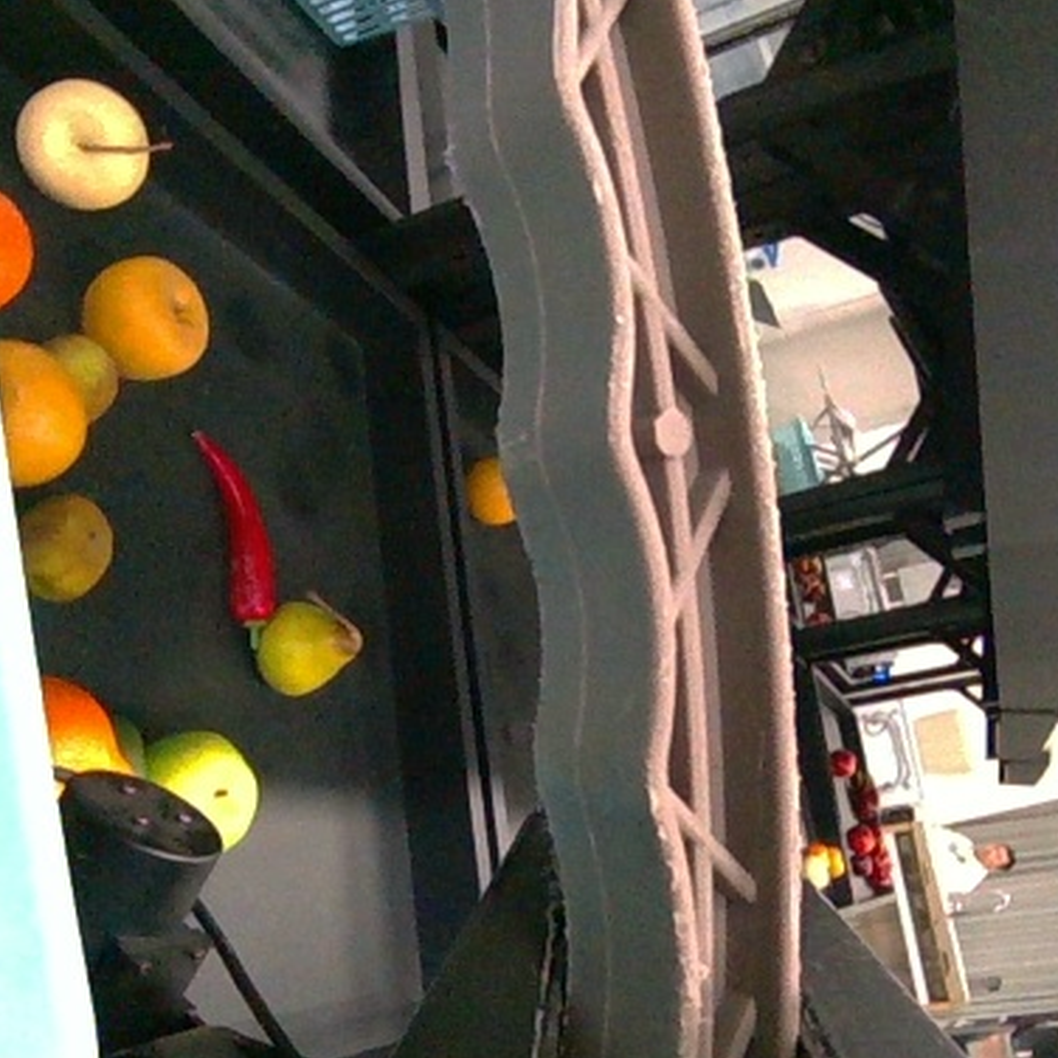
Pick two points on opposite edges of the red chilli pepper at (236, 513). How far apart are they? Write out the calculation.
Actual size ≈ 13.4 cm
Opposite edges: (223, 451), (260, 622)
Size in pixels = √((260 − 223)² + (622 − 451)²) = 175 px
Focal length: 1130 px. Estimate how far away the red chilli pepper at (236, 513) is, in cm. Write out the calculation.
Distance from the camera = focal length × actual size / size in pixels = 1130 × 13.4 / 175 = 86.5 cm
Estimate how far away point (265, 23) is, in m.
1.135
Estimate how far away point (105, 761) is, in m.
0.575
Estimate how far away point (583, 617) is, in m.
0.069
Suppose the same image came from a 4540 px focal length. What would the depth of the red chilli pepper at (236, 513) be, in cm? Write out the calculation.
Distance from the camera = focal length × actual size / size in pixels = 4540 × 13.4 / 175 = 347.6 cm
